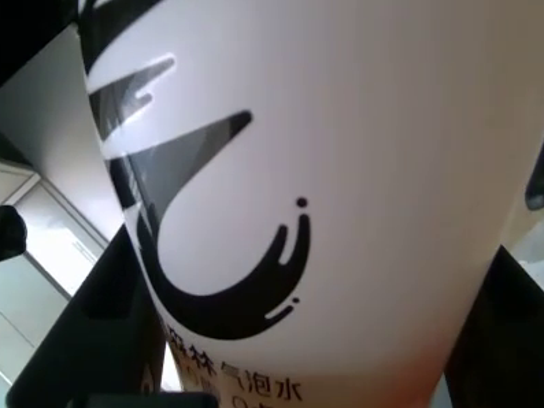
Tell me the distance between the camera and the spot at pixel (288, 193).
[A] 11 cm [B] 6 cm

B

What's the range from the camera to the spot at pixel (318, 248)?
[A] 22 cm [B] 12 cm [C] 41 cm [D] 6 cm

D

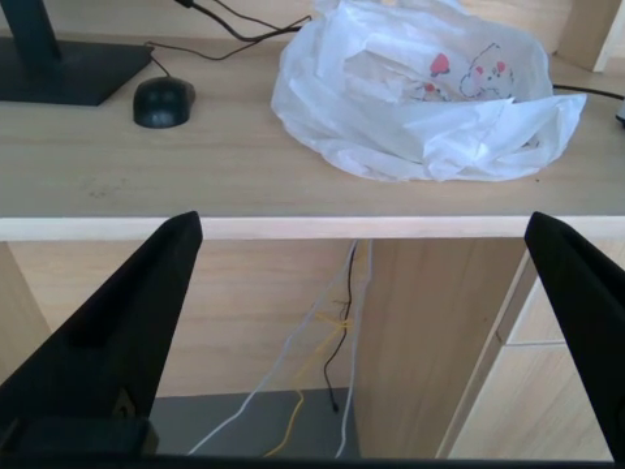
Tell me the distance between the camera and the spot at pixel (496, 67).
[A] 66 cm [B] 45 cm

B

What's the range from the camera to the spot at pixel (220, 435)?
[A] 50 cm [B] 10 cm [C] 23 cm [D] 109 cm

D

